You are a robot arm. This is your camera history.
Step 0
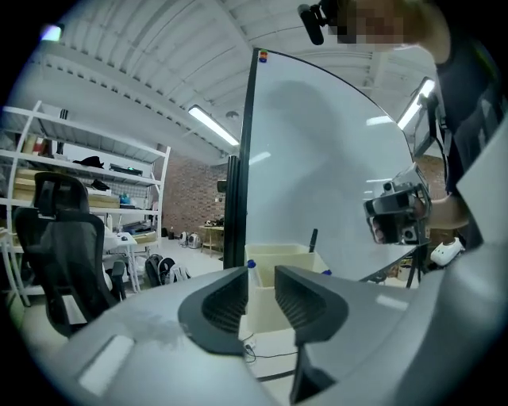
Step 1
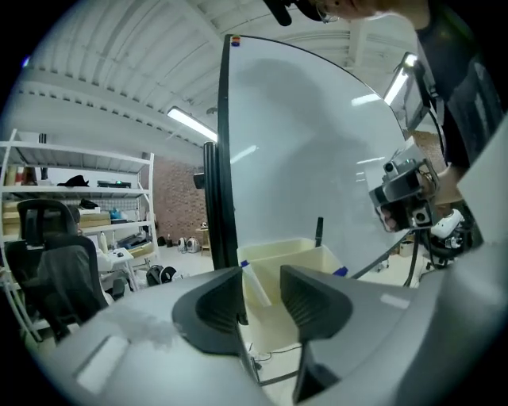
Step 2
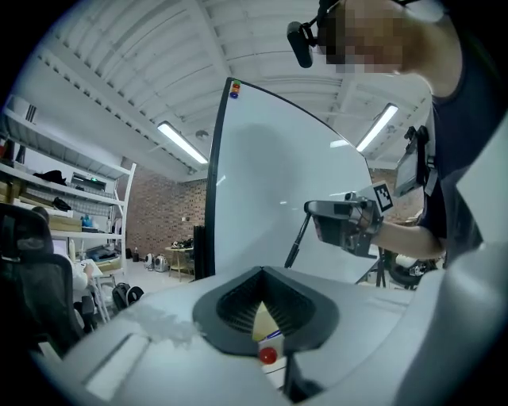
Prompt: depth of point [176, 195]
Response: 3.19 metres.

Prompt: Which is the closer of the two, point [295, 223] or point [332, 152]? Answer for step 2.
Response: Point [295, 223].

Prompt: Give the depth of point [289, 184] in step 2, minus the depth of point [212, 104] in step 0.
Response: -1.26 metres.

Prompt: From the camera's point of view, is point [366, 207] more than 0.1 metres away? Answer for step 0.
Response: Yes.

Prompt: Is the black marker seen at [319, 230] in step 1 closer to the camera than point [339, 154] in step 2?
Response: Yes.

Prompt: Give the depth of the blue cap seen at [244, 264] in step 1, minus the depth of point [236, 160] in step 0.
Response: -0.06 metres.

